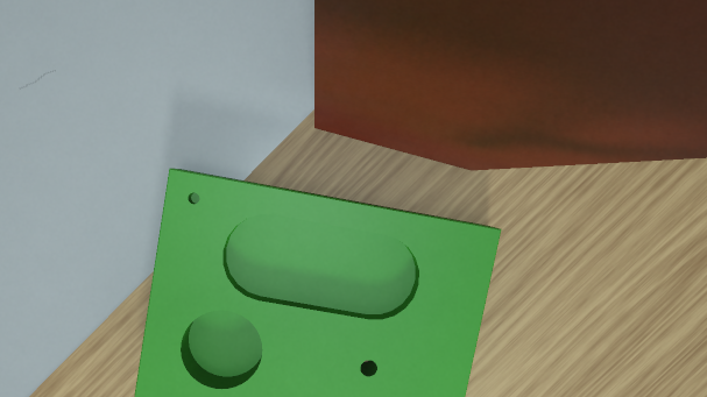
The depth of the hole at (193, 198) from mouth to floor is 5 millimetres.
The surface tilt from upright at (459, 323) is 90°.
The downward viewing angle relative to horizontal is 85°.
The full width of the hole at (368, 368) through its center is 7 millimetres.
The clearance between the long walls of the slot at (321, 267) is 36 millimetres.
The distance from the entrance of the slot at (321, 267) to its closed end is 8 millimetres.
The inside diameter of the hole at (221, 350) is 34 millimetres.
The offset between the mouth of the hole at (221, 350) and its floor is 13 millimetres.
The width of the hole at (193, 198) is 5 millimetres.
